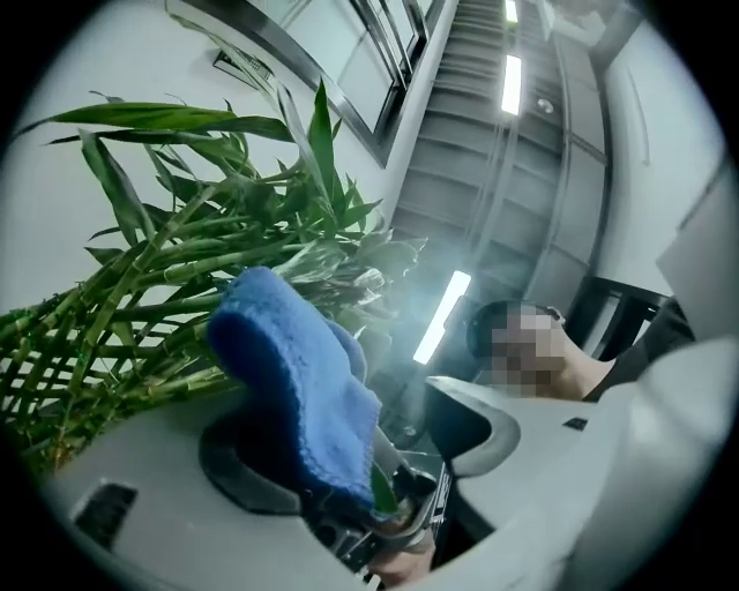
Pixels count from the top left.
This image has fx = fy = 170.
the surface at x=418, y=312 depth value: 2.5 m
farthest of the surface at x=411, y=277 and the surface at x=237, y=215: the surface at x=411, y=277
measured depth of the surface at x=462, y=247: 2.1 m
